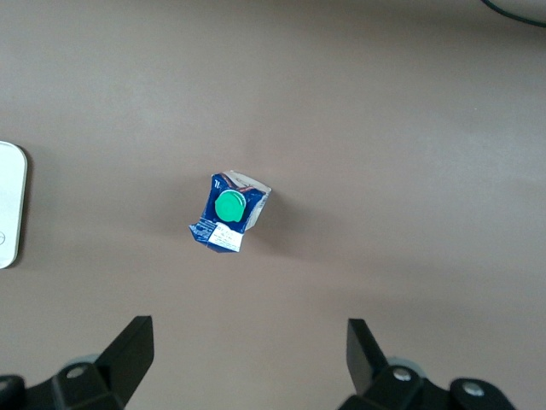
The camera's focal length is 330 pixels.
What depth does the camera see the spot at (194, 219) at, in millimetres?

Looking through the camera, the spot at (194, 219) is about 560 mm away.

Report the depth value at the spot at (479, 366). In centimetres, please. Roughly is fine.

The distance between the lens and the spot at (479, 366) is 57 cm.

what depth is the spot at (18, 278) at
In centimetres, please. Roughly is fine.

The spot at (18, 278) lies at roughly 58 cm from the camera.

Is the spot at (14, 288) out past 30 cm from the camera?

Yes

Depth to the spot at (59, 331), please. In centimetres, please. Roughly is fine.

The camera is separated from the spot at (59, 331) by 59 cm.

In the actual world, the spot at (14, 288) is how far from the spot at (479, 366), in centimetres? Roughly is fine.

The segment joining the spot at (14, 288) and the spot at (479, 366) has a length of 83 cm.

